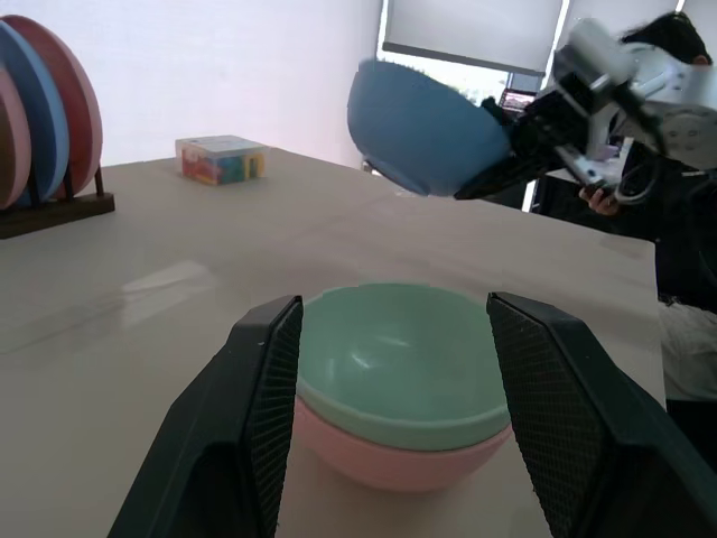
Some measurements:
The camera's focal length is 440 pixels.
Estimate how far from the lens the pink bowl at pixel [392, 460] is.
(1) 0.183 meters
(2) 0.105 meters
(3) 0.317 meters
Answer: 1
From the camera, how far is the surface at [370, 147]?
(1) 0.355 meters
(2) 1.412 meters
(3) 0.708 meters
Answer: 1
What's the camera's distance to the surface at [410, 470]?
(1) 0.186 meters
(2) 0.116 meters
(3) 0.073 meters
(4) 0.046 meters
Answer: 1
